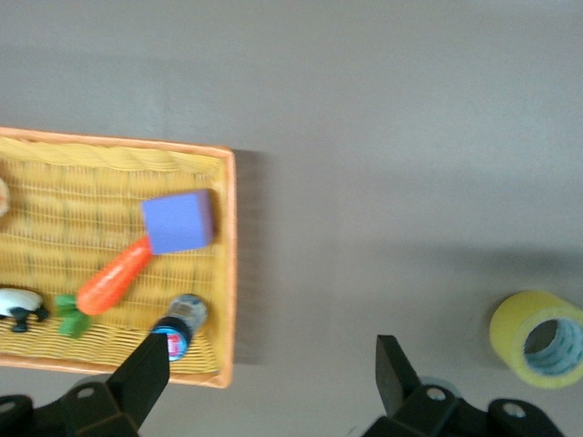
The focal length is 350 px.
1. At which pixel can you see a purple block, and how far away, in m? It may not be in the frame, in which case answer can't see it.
178,221, 0.381 m
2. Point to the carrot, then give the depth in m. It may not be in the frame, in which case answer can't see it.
114,278, 0.423 m
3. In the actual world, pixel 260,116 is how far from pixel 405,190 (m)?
0.200
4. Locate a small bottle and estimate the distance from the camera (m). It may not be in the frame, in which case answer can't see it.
183,322, 0.395 m
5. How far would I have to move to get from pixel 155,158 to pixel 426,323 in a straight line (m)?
0.402
